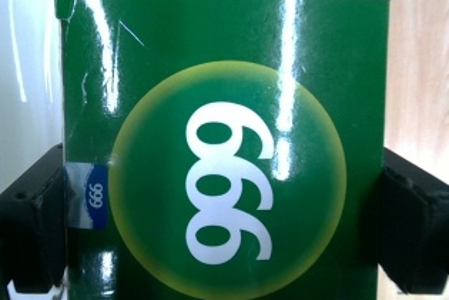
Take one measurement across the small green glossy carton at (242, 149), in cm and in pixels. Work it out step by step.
Actual span ~ 7.7 cm
Edges: (66, 148), (381, 151)
Apparent span = sqrt((381 - 66)**2 + (151 - 148)**2) = 315 px
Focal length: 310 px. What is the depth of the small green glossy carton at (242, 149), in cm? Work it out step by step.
Depth = focal length * actual span / apparent span = 310 * 7.7 / 315 = 7.6 cm
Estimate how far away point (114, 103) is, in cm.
7.3
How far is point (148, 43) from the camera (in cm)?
7.2
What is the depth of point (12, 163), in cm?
23.6
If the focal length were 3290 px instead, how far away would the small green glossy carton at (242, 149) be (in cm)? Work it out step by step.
Depth = focal length * actual span / apparent span = 3290 * 7.7 / 315 = 80.4 cm
